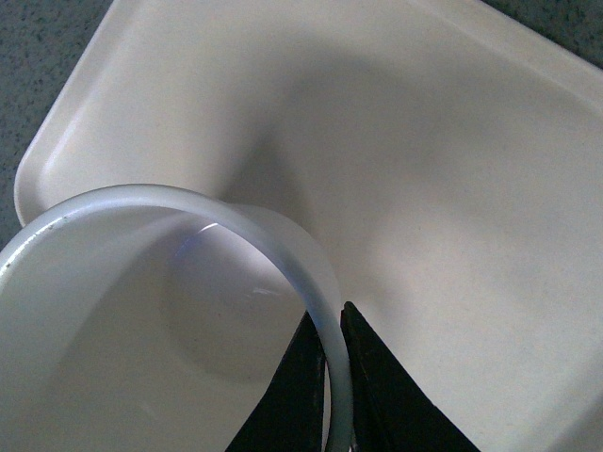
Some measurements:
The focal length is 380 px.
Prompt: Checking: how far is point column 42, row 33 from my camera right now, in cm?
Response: 21.5 cm.

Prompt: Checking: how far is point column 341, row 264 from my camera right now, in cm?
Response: 18.0 cm.

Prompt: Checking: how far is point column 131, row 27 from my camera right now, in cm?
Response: 20.2 cm.

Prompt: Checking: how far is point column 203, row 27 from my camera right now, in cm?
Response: 19.5 cm.

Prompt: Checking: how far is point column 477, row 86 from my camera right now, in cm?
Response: 16.9 cm.

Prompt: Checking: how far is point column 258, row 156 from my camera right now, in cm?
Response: 18.9 cm.

